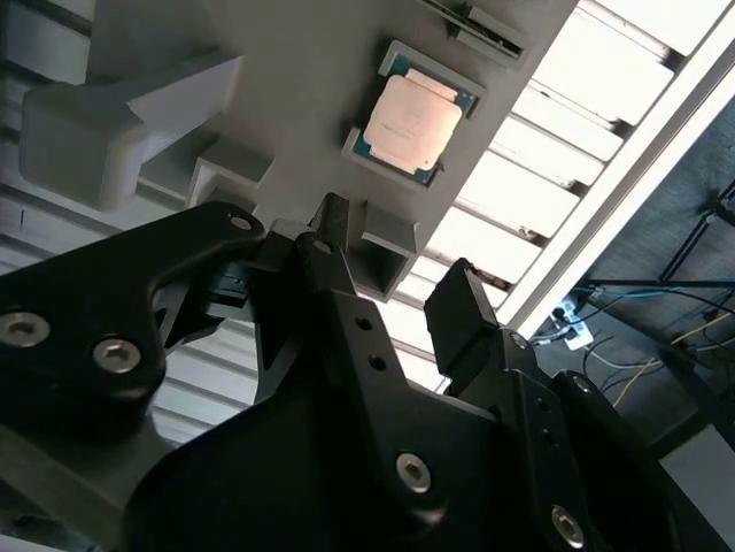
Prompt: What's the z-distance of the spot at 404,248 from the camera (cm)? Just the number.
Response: 25.2

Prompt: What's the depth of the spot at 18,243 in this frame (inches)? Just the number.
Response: 12.1

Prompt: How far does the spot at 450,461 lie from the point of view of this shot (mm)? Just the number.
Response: 74

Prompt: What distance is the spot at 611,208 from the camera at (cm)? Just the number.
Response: 28.2

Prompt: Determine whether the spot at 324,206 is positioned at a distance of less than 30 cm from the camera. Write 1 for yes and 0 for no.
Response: 1

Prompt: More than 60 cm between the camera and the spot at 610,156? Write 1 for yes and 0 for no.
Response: 0

